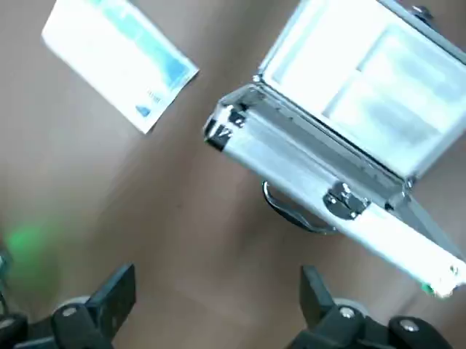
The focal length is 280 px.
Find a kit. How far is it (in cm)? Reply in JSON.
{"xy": [328, 182], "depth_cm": 21.9}
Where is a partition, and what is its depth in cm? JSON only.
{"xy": [349, 90], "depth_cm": 37.8}
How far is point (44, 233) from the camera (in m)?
0.59
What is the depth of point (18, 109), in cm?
52.3
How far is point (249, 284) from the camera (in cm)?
56.4
